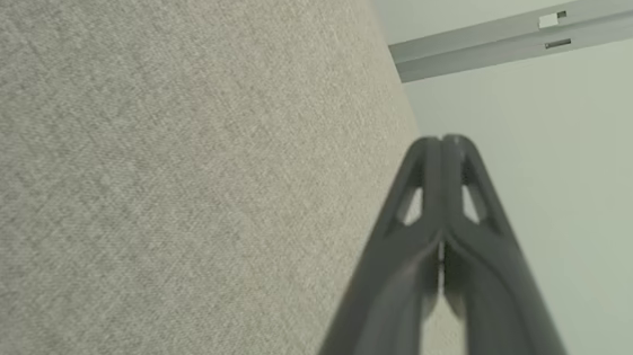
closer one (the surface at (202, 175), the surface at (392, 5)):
the surface at (202, 175)
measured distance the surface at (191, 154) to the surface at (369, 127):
16.3 cm
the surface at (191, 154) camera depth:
21.1 cm
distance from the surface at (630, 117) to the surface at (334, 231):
63.1 cm
